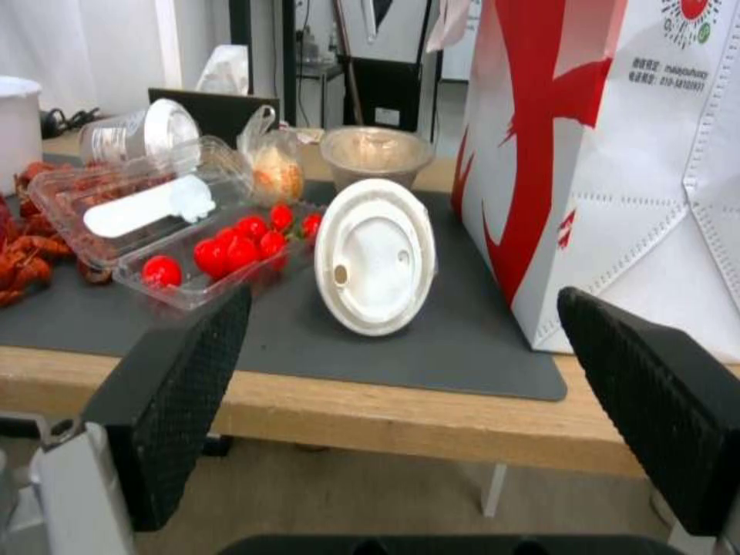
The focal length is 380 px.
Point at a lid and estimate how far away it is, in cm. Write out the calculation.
Pixel: (375, 255)
Opposite edges: (314, 257), (436, 257)
Size in the image = 436 - 314 = 122 px
Actual size: about 9.6 cm
Depth = focal length * actual size / size in the image = 380 * 9.6 / 122 = 29.9 cm
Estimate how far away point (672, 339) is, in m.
0.09
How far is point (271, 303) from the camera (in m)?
0.32
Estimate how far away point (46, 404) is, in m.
0.25
